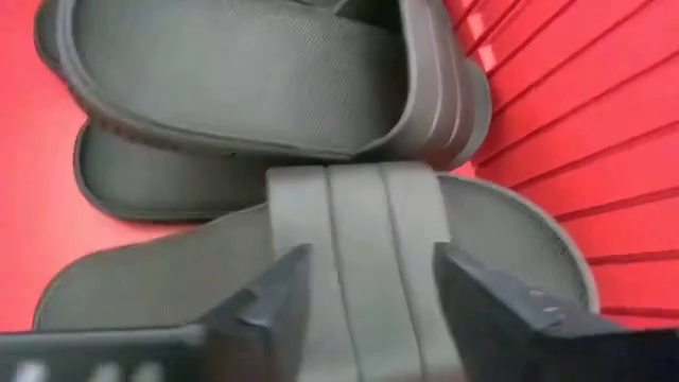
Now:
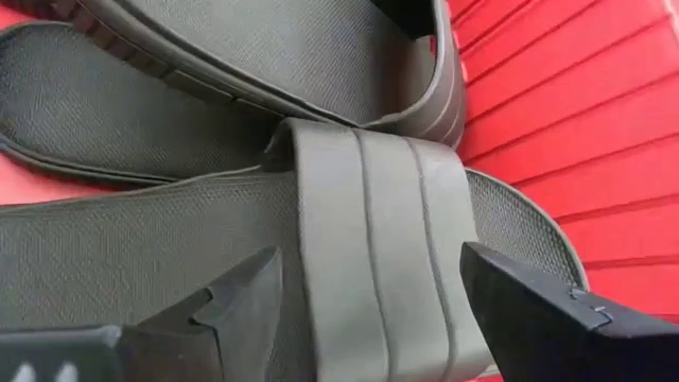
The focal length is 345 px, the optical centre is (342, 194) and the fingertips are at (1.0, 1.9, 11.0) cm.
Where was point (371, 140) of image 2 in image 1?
[340, 174]
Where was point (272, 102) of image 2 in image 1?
[263, 154]
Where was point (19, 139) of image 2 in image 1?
[105, 199]
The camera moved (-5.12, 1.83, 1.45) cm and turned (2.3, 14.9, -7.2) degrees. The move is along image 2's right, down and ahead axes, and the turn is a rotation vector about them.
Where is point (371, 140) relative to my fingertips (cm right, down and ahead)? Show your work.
In image 1: (340, 174)
Lens distortion: small
Corrected for the turn = (340, 174) rotated by (-2.3, -14.9, 7.2) degrees = (250, 182)
Disparity in x = 250 - 371 = -121 px
Pixels from centre = 250 - 342 = -92 px
Depth = (focal length × move right - pixels from centre × move ahead) / disparity = (345 × (-5.12) - (-92) × 1.45) / (-121) = (-1766.4 - (-133.4)) / (-121) = -1633 / (-121) = 13.5 cm
Right of the camera = (x - centre x) × depth / focal length = (371 - 342) × 13.5 / 345 = 1.1 cm
Down from the camera = (y - centre y) × depth / focal length = (140 - 194) × 13.5 / 345 = -2.1 cm
Offset = (right, down, depth) - fingertips = (1.1, -2.1, 13.5) - (1.0, 1.9, 11.0) = (0.1, -4.0, 2.5) cm
Between the fingers? no
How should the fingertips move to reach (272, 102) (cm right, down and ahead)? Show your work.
In image 1: (263, 154)
Lens distortion: small
Corrected for the turn = (263, 154) rotated by (-2.3, -14.9, 7.2) degrees = (167, 148)
Disparity in x = 167 - 272 = -105 px
Pixels from centre = 167 - 342 = -175 px
Depth = (focal length × move right - pixels from centre × move ahead) / disparity = (345 × (-5.12) - (-175) × 1.45) / (-105) = (-1766.4 - (-253.75)) / (-105) = -1512.65 / (-105) = 14.4 cm
Right of the camera = (x - centre x) × depth / focal length = (272 - 342) × 14.4 / 345 = -2.9 cm
Down from the camera = (y - centre y) × depth / focal length = (102 - 194) × 14.4 / 345 = -3.8 cm
Offset = (right, down, depth) - fingertips = (-2.9, -3.8, 14.4) - (1.0, 1.9, 11.0) = (-3.9, -5.7, 3.4) cm
Between the fingers? no
